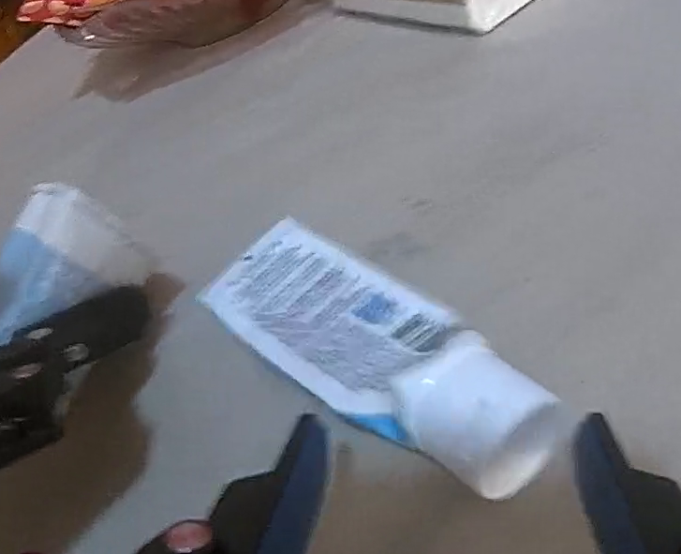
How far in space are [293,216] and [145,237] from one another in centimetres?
7.7

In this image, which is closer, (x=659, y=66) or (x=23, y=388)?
(x=23, y=388)

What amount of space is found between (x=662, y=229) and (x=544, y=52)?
0.123 meters

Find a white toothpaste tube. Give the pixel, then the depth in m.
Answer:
(338, 321), 0.172 m

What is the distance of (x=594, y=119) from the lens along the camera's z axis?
19.6 centimetres

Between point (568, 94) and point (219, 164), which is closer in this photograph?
point (568, 94)

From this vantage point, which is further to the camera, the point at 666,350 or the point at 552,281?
the point at 552,281

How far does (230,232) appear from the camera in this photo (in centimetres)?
22.8

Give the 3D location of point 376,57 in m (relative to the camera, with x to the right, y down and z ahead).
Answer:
(0.015, -0.114, 0.285)

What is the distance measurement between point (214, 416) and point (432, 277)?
0.263 feet

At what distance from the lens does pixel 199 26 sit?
36.2 cm

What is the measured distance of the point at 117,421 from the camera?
0.611 feet

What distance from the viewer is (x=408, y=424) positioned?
13.6 centimetres

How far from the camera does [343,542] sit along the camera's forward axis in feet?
0.432

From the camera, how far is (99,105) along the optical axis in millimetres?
402

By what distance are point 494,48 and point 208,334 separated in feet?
0.603

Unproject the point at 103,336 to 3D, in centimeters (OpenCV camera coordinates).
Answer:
(-7.5, 1.8, 16.8)

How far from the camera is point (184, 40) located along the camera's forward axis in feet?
1.260
